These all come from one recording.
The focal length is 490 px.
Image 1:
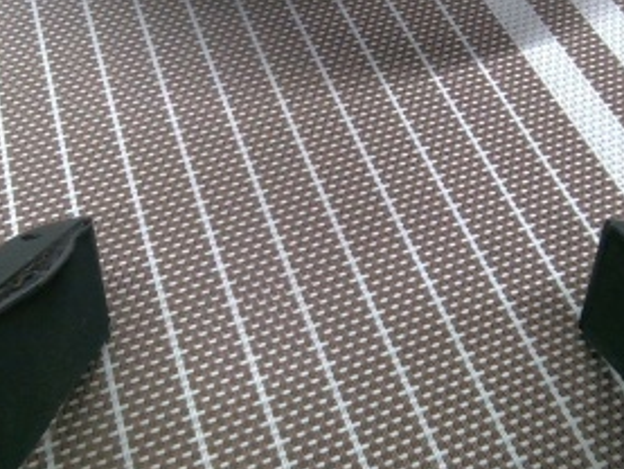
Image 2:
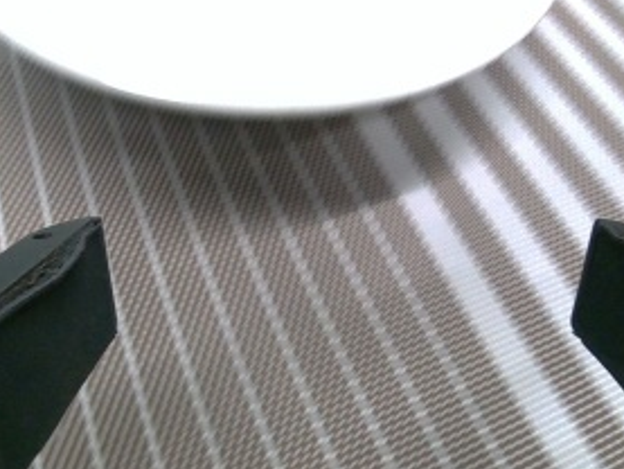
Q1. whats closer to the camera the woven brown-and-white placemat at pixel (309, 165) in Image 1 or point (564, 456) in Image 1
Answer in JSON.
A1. {"value": "point (564, 456) in Image 1"}

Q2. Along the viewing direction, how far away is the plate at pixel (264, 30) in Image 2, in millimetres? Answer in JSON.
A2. {"value_mm": 180}

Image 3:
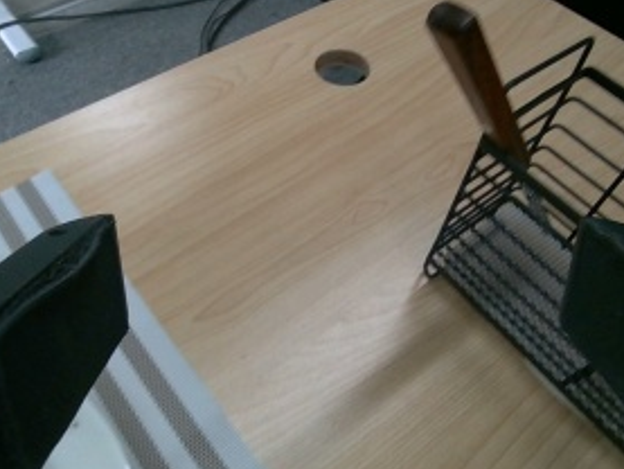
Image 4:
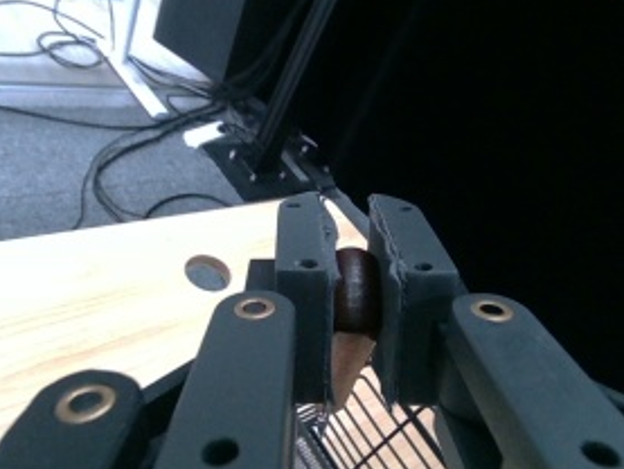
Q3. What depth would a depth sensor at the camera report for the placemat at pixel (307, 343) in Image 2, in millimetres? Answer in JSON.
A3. {"value_mm": 130}

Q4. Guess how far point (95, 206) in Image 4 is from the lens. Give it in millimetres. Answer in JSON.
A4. {"value_mm": 1389}

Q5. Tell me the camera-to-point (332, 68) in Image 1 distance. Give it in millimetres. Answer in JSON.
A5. {"value_mm": 123}

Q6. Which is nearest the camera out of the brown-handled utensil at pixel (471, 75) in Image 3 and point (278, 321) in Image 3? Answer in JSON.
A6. {"value": "brown-handled utensil at pixel (471, 75) in Image 3"}

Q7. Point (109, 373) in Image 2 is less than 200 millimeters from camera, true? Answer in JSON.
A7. {"value": true}

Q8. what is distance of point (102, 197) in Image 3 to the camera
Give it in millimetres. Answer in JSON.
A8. {"value_mm": 348}

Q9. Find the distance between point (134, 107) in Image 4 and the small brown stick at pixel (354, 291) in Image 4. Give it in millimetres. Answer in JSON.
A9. {"value_mm": 1914}

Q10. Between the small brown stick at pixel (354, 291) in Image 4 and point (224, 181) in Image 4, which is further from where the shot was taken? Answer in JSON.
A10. {"value": "point (224, 181) in Image 4"}

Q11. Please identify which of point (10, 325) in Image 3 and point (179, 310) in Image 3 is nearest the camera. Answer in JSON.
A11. {"value": "point (10, 325) in Image 3"}

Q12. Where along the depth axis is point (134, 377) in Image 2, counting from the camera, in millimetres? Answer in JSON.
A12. {"value_mm": 123}

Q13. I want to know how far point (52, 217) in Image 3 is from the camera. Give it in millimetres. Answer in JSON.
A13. {"value_mm": 335}

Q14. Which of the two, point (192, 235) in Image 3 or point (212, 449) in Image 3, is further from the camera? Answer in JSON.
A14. {"value": "point (192, 235) in Image 3"}

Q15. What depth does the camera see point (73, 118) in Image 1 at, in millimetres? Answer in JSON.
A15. {"value_mm": 115}

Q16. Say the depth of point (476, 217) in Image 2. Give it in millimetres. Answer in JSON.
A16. {"value_mm": 153}

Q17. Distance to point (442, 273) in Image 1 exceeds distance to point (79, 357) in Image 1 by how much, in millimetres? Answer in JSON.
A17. {"value_mm": 24}

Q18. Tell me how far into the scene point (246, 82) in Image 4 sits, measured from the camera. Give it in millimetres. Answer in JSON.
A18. {"value_mm": 1883}

